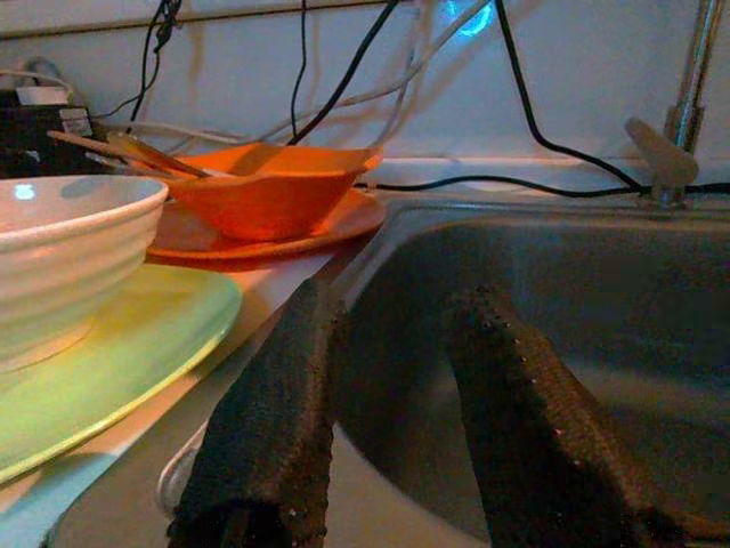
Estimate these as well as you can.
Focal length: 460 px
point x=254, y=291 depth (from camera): 27.2 cm
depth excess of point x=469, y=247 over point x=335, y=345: 34.2 cm
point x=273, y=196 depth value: 32.3 cm
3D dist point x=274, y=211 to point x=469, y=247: 18.6 cm
